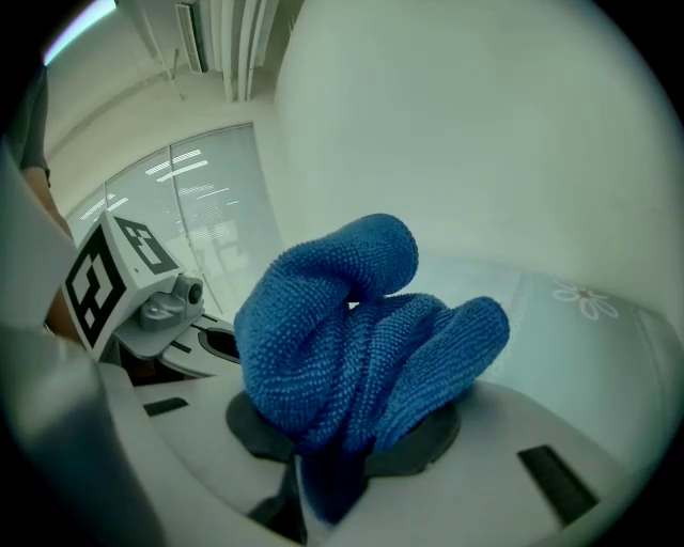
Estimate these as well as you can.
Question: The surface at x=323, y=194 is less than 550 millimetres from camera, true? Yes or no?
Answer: no

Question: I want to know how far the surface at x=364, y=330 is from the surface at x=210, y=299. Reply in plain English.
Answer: My estimate is 2163 millimetres.

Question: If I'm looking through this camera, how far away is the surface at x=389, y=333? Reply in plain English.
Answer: Depth: 65 millimetres.

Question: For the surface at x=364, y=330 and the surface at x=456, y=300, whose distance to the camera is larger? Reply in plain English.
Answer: The surface at x=456, y=300 sits farther back.

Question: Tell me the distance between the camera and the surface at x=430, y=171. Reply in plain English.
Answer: It's 390 millimetres away.

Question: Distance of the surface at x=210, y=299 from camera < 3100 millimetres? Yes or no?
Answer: yes

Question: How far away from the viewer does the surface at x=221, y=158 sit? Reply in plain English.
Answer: About 1298 millimetres.

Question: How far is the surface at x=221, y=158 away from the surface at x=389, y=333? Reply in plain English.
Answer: Somewhere around 2231 millimetres.

